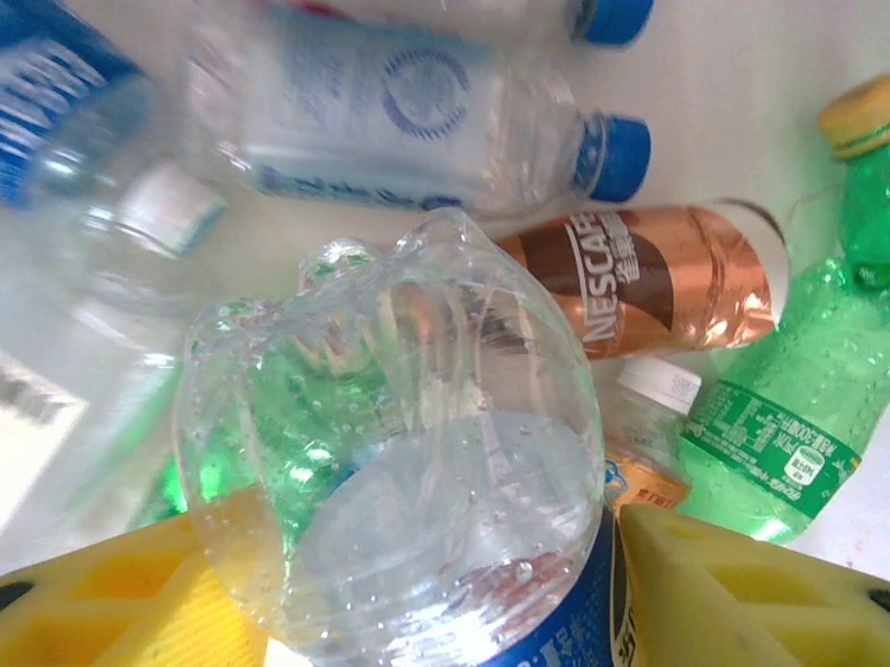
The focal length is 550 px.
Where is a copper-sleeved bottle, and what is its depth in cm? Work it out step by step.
Position in the image: (669, 278)
Opposite edges: (641, 211), (653, 353)
Size in the image = √((653 − 641)² + (353 − 211)²) = 143 px
Physical size ≈ 5.3 cm
Depth = focal length × physical size ÷ size in the image = 550 × 5.3 ÷ 143 = 20.4 cm
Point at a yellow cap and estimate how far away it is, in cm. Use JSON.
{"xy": [854, 124], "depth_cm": 21.2}
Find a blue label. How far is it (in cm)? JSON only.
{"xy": [57, 63], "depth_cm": 15.8}
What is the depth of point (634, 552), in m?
0.08
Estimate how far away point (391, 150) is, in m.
0.17
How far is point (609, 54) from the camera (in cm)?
23.2
